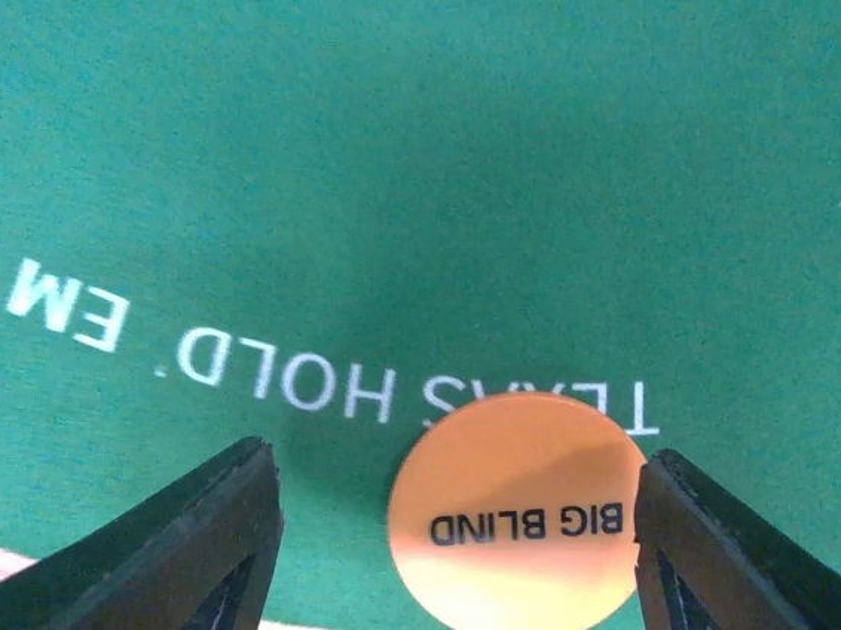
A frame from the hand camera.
### What two moves in the plane perpendicular to the gripper's axis would put the TCP in line with the orange disc (inches)? Just the number. Use signs: + is right and down.
0.3, 0.6

